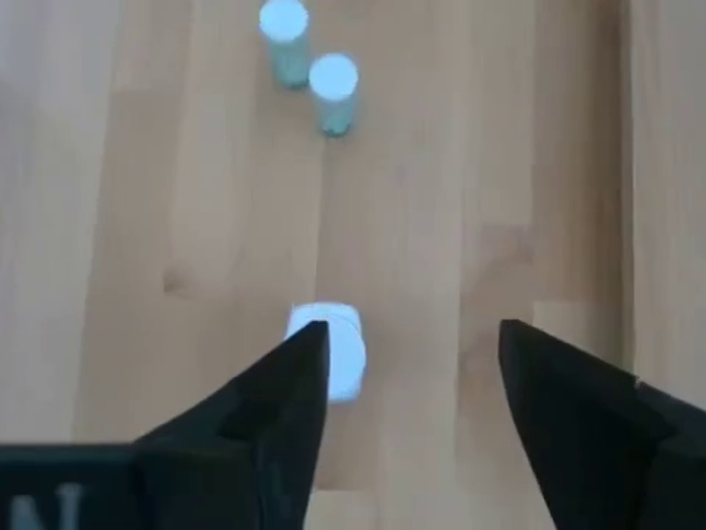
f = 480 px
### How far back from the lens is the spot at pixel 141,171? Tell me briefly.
The spot at pixel 141,171 sits about 0.307 m away.

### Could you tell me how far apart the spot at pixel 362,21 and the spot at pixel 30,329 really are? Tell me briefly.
Looks like 0.292 m.

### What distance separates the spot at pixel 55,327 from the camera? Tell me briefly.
The spot at pixel 55,327 sits about 0.298 m away.

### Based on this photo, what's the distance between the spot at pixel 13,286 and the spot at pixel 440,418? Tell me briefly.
Roughly 0.279 m in a straight line.

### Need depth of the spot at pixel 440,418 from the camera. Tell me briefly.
0.299 m, roughly.

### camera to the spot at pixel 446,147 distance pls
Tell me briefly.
Approximately 0.315 m.

